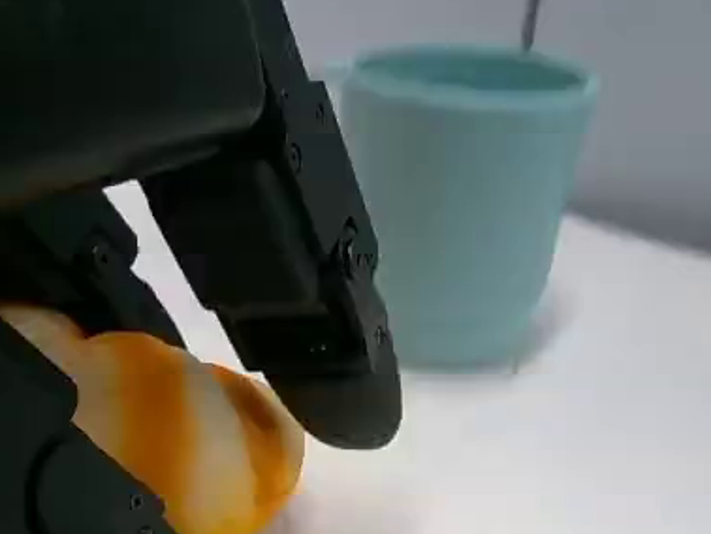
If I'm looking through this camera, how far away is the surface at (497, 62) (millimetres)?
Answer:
About 289mm.
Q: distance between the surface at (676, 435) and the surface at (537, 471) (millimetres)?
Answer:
About 52mm.
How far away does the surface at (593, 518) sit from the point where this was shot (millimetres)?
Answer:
About 209mm.
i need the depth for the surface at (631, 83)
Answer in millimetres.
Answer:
About 424mm.
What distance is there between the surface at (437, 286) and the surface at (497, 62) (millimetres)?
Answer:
About 94mm.
